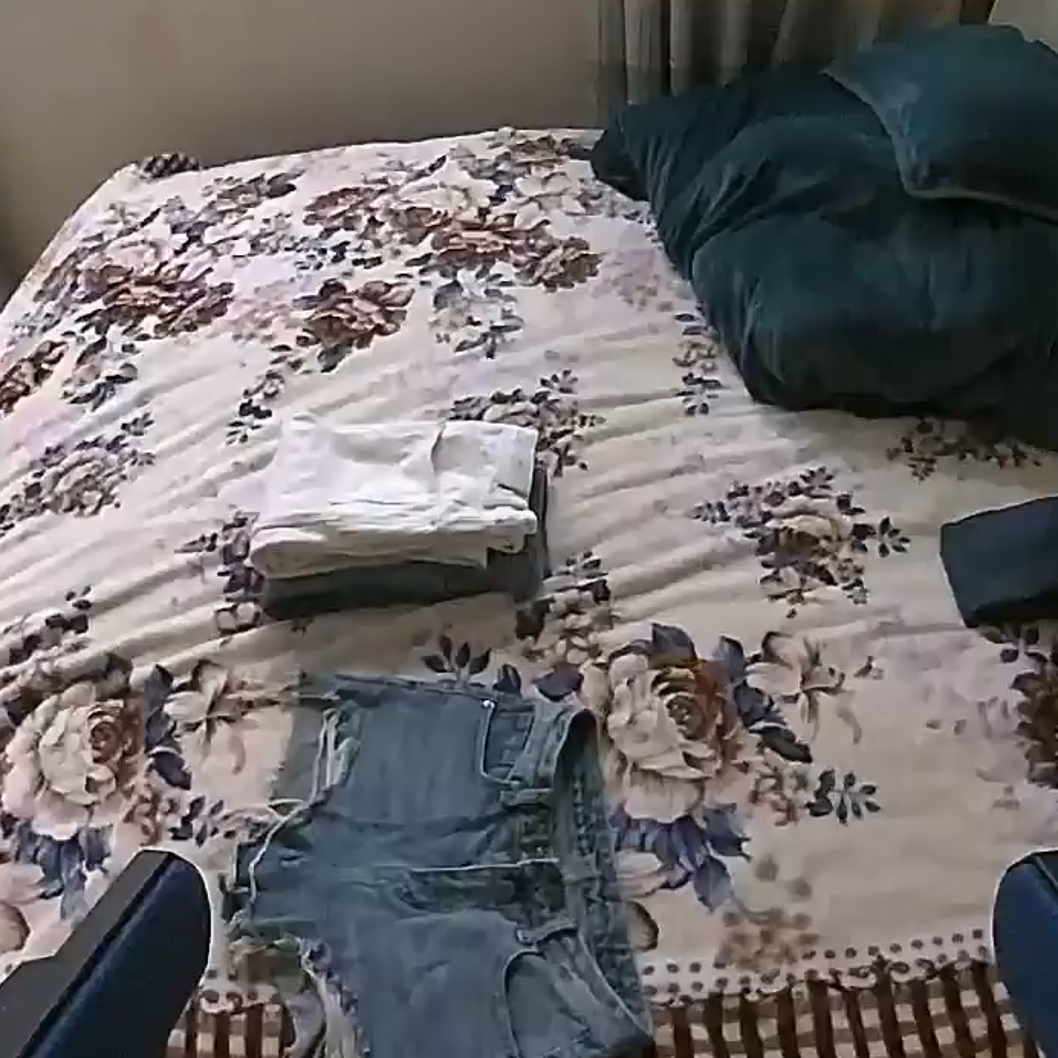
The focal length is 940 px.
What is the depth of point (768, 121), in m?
1.291
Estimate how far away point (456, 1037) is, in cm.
67.4
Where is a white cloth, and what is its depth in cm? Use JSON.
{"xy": [418, 491], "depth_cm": 97.6}
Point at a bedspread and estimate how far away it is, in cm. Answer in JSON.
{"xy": [43, 684], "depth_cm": 89.9}
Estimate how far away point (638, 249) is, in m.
1.435
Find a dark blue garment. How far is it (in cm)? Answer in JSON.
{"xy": [434, 904], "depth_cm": 75.4}
